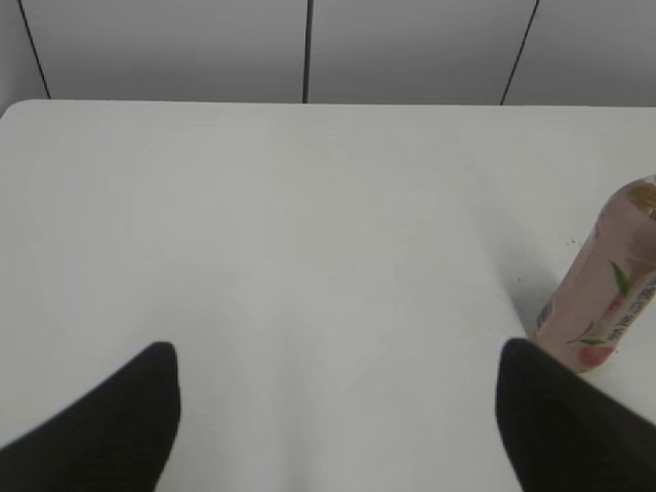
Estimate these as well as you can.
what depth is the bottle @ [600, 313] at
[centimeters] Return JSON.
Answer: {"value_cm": 39.3}
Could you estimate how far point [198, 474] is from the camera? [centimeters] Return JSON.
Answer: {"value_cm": 35.6}
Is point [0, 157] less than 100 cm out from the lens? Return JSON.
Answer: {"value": true}
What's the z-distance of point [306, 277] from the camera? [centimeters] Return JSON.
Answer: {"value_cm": 50.0}
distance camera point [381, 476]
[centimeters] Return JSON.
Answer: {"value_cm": 36.5}
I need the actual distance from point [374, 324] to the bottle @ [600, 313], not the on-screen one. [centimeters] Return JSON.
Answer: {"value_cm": 18.3}
